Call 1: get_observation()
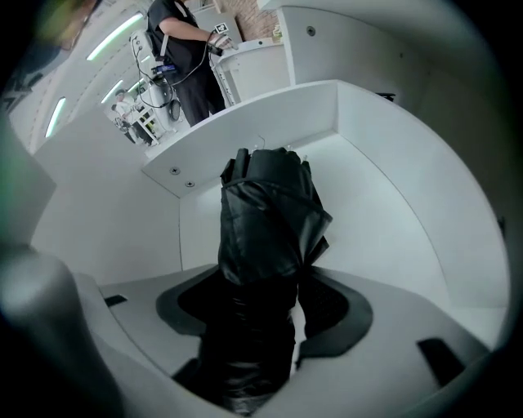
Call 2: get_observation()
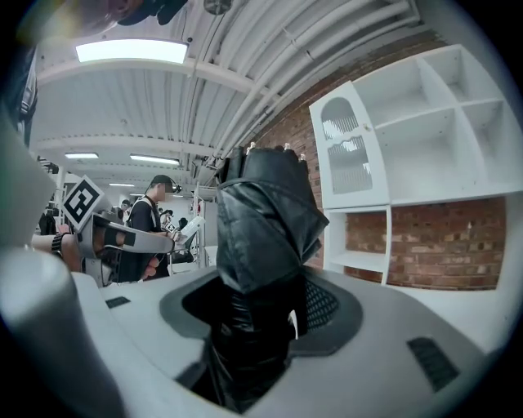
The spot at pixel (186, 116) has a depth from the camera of 158.9 cm.
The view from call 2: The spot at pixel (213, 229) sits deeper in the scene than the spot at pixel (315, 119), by 151.5 cm.
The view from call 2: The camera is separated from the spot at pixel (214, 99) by 137.0 cm.
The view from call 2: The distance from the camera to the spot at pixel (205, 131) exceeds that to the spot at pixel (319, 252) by 117.8 cm.
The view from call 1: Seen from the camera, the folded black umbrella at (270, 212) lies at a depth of 8.3 cm.
